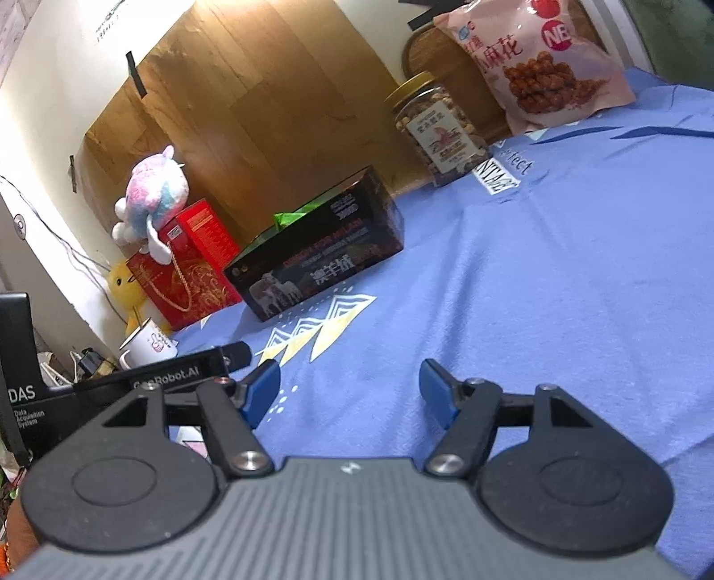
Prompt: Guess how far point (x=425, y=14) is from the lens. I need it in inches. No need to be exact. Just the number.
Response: 16

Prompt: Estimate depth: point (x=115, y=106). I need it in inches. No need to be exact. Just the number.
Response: 21

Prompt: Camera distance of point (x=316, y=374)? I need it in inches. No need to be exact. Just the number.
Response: 10

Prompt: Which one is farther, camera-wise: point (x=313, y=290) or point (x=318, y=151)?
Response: point (x=318, y=151)

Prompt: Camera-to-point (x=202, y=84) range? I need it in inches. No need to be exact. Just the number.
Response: 19

